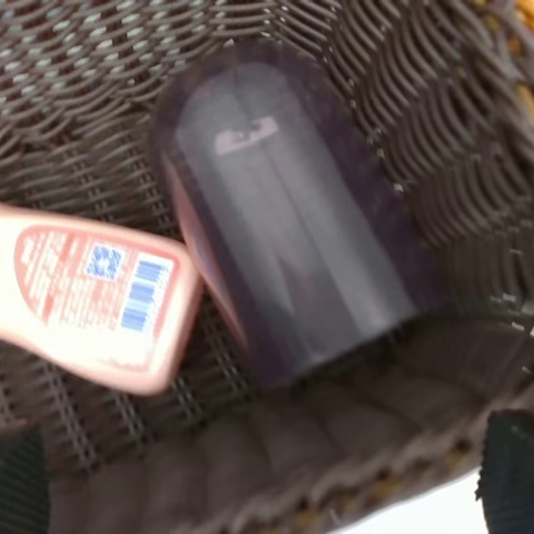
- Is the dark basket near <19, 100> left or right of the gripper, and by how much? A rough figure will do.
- About 8 centimeters left.
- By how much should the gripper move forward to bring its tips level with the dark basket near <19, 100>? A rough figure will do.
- Around 14 centimeters to go.
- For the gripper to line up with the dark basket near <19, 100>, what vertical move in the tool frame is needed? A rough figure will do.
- Target offset 4 centimeters up.
